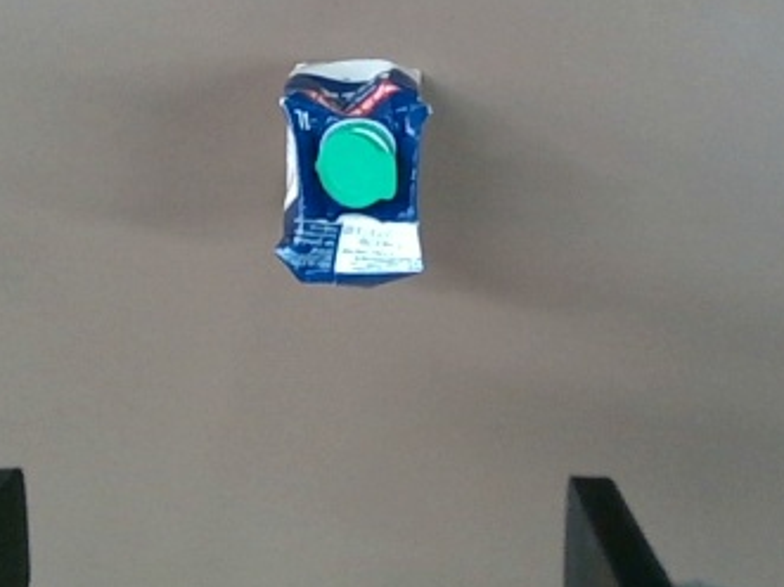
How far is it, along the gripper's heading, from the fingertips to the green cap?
approximately 7.8 inches
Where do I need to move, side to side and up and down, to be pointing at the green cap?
0.4 inches to the right, 1.7 inches up
